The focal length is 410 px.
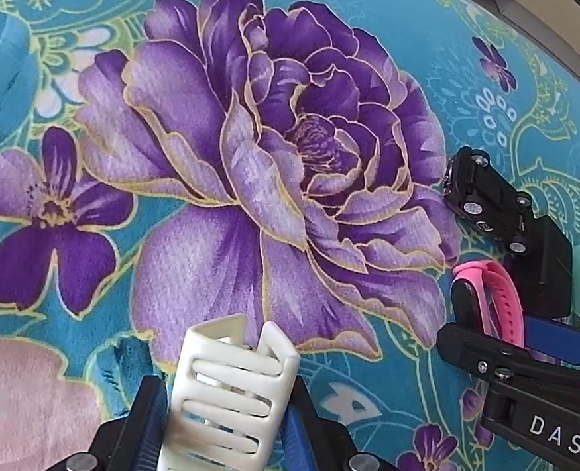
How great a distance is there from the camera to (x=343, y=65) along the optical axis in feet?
0.692

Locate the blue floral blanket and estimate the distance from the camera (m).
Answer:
[10, 145], 0.132 m

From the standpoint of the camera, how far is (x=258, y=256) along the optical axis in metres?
0.164

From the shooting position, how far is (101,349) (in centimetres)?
13.4

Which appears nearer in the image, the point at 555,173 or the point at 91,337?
the point at 91,337

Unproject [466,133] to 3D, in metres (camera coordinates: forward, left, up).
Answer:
(0.234, -0.113, 0.065)

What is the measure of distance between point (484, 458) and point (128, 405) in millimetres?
190

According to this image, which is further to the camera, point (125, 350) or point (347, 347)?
point (347, 347)

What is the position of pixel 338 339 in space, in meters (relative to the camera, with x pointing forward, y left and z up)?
(0.170, -0.021, -0.044)

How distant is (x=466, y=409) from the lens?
187 millimetres

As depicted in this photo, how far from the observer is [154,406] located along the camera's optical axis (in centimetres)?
9.0

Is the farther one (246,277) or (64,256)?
(246,277)

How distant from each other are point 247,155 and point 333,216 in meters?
0.047

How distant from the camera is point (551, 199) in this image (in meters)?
0.262

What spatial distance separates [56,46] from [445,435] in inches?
10.51

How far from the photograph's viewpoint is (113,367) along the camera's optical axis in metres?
0.133

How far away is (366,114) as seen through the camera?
0.208m

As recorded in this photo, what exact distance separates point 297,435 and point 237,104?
0.145 metres
